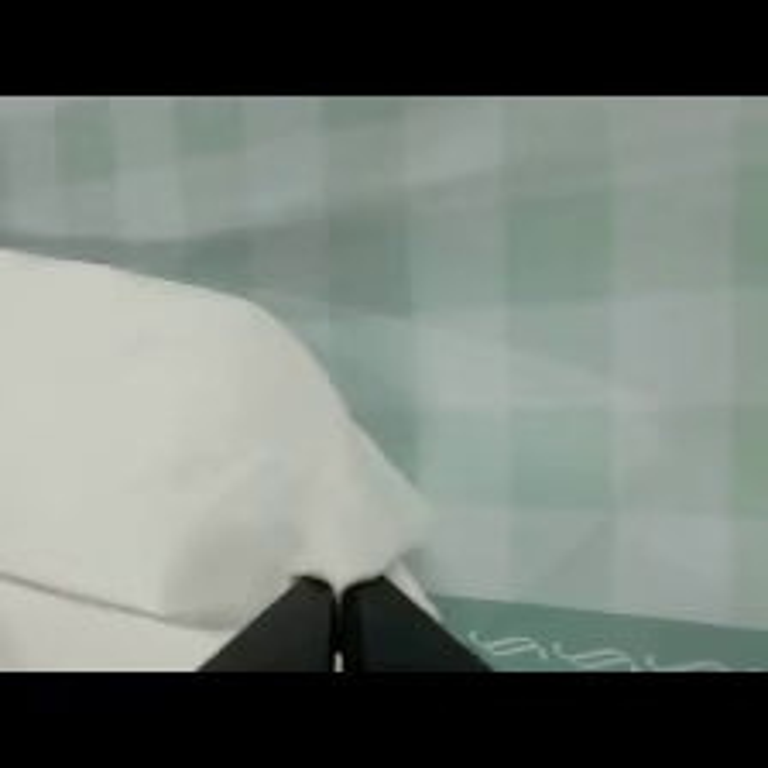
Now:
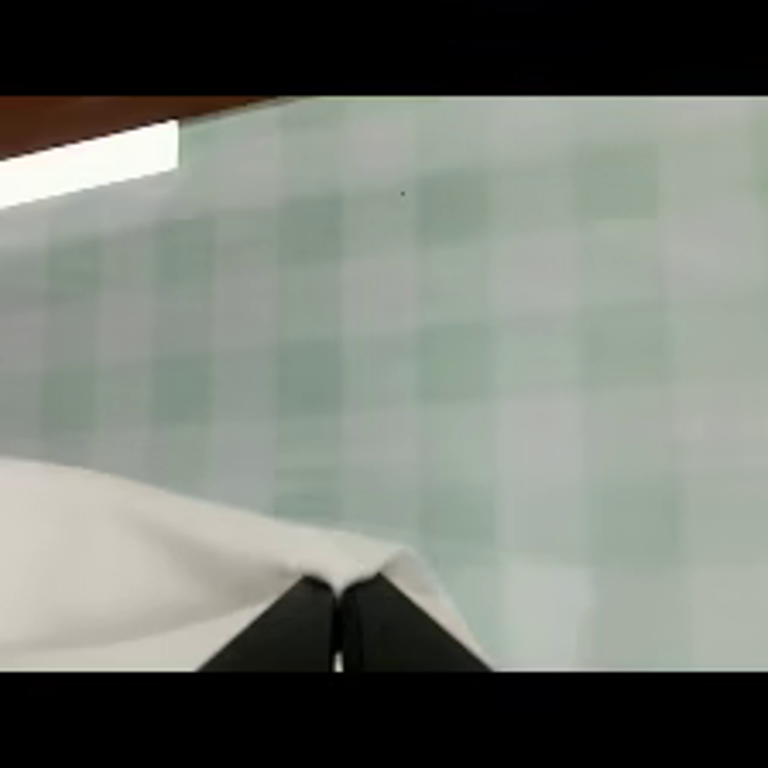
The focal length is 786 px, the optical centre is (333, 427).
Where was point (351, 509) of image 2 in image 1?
[254, 274]
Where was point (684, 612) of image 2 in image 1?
[593, 367]
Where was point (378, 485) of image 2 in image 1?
[279, 245]
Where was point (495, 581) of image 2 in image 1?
[398, 344]
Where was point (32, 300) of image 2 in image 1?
out of view
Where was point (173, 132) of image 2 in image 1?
out of view
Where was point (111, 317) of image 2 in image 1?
out of view
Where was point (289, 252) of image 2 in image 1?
out of view
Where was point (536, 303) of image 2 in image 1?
out of view
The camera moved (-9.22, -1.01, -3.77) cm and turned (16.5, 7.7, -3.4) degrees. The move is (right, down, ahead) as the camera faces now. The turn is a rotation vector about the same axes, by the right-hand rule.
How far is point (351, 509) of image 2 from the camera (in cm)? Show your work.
Same point in image 1: (254, 274)
Lens distortion: small
Corrected for the turn = (254, 274) rotated by (-16.5, -7.7, 3.4) degrees = (149, 494)
Parallax in x = 149 - 351 = -202 px
Pixels from centre = 149 - 333 = -184 px
Depth = (focal length * move right - pixels from centre * move ahead) / parallax = (786 * (-9.22) - (-184) * (-3.77)) / (-202) = (-7246.92 - 693.68) / (-202) = -7940.6 / (-202) = 39.3 cm
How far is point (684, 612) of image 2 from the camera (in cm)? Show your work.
Same point in image 1: (593, 367)
Lens distortion: small
Corrected for the turn = (593, 367) rotated by (-16.5, -7.7, 3.4) degrees = (480, 607)
Parallax in x = 480 - 684 = -204 px
Pixels from centre = 480 - 333 = 147 px
Depth = (focal length * move right - pixels from centre * move ahead) / parallax = (786 * (-9.22) - 147 * (-3.77)) / (-204) = (-7246.92 - (-554.19)) / (-204) = -6692.73 / (-204) = 32.8 cm
